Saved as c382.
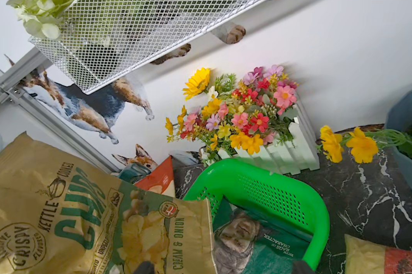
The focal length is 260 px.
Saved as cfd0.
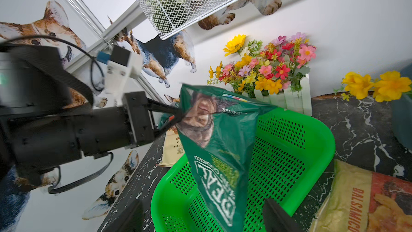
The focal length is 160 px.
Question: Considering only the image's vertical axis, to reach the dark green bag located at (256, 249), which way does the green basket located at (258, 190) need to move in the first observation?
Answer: Down.

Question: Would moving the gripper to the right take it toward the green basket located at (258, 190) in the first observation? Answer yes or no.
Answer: Yes.

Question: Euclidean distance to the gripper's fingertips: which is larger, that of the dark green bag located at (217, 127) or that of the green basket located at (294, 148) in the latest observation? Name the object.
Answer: The green basket.

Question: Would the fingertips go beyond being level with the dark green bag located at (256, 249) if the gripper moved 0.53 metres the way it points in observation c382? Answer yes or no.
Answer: Yes.

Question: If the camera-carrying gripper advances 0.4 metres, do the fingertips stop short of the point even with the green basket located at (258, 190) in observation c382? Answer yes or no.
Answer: No.

